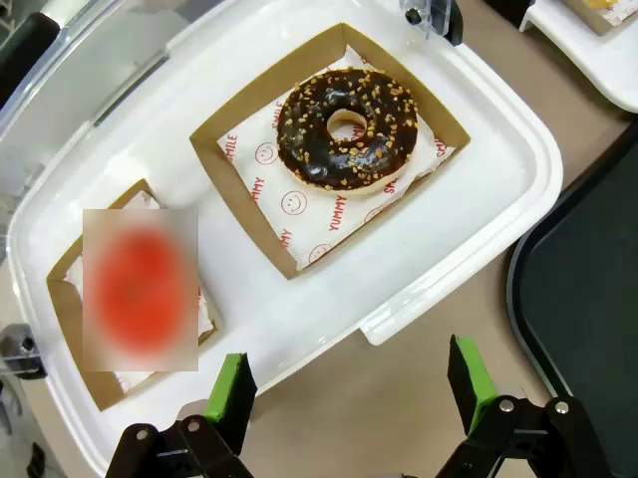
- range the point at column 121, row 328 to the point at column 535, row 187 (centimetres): 30.9
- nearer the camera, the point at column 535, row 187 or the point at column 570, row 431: point at column 570, row 431
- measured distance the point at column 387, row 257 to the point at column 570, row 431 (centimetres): 17.0
